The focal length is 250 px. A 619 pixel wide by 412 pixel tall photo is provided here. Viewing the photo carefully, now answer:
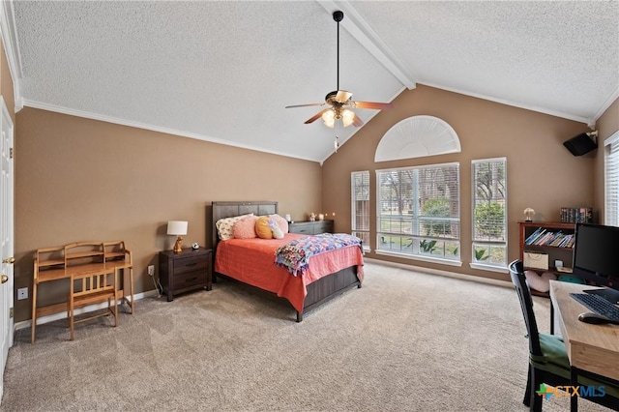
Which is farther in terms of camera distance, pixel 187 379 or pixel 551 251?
pixel 551 251

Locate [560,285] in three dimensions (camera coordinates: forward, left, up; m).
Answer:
(1.96, -1.95, -0.62)

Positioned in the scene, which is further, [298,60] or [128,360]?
[298,60]

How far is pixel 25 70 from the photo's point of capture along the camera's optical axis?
2.57 m

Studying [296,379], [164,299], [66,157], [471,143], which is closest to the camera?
[296,379]

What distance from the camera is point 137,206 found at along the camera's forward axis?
3.62 meters

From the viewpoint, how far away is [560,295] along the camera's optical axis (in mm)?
1742

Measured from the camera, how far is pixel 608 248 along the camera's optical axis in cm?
166

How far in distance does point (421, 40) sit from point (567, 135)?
2.59 m

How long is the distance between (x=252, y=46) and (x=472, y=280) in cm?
500

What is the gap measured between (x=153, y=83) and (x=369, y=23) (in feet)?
9.15

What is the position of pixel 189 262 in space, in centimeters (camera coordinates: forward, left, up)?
(373, 178, -84)

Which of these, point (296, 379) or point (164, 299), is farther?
point (164, 299)

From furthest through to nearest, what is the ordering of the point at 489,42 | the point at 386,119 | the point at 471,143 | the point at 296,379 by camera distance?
the point at 386,119 → the point at 471,143 → the point at 489,42 → the point at 296,379

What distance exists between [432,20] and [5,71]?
3.94m

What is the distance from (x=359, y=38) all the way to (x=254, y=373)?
13.3 feet

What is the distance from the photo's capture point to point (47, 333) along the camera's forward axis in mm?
2680

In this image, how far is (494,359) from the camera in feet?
7.34

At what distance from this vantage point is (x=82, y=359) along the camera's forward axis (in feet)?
7.41

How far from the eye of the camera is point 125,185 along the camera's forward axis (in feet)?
11.5

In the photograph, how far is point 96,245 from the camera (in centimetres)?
326

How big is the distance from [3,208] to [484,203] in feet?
19.6

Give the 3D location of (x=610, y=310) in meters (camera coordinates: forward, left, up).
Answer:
(1.42, -1.70, -0.59)
